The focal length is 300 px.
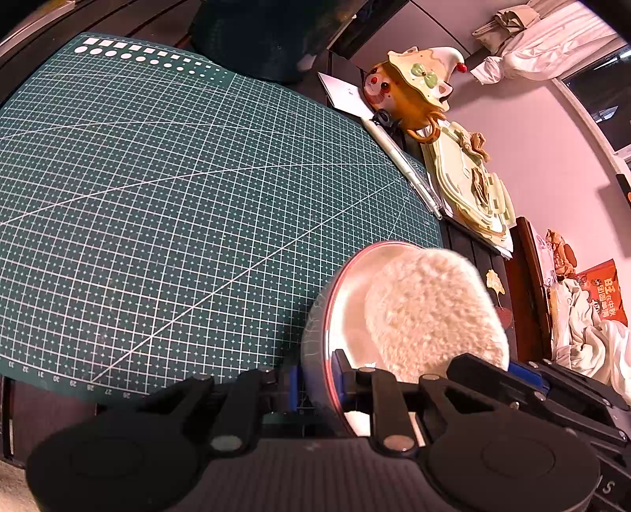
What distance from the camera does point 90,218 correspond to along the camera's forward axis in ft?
0.43

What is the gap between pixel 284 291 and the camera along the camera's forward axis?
19.1 centimetres

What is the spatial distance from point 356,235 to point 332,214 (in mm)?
27

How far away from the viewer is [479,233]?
1.245 ft

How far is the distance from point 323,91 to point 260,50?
0.319ft

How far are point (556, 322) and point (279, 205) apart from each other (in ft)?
8.79

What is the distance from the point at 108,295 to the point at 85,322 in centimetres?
2.0

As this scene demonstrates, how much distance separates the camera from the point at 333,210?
23.7 cm

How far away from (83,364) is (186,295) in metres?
0.07

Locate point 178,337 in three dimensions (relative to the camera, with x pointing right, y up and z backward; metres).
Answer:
(-0.074, -0.022, -0.146)

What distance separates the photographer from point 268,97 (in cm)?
23.8

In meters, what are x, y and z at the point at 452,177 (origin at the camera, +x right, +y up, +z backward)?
(0.182, 0.162, -0.353)

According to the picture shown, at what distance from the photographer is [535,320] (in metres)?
2.07

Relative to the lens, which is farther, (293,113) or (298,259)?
(293,113)

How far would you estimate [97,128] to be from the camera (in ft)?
0.46

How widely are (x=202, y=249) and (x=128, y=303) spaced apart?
0.06m

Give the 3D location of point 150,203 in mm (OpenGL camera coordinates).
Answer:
(-102, 57, -155)

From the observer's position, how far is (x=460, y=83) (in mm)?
1341

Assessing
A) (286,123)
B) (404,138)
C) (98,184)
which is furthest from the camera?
(404,138)

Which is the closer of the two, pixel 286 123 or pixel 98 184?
pixel 98 184

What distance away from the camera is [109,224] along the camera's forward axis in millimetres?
137

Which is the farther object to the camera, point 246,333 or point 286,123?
point 286,123

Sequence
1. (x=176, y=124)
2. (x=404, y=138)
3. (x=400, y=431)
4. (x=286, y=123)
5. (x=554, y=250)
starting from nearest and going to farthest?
(x=400, y=431) → (x=176, y=124) → (x=286, y=123) → (x=404, y=138) → (x=554, y=250)
